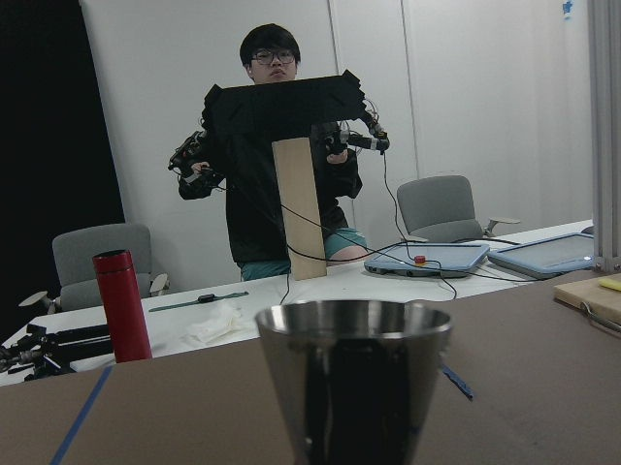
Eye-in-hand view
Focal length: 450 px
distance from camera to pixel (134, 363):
2 ft
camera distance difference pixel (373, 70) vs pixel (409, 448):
8 ft
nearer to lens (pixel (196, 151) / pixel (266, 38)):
Pixel (196, 151)
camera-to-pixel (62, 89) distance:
7 ft
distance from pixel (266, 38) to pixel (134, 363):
4 ft
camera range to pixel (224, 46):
8 ft
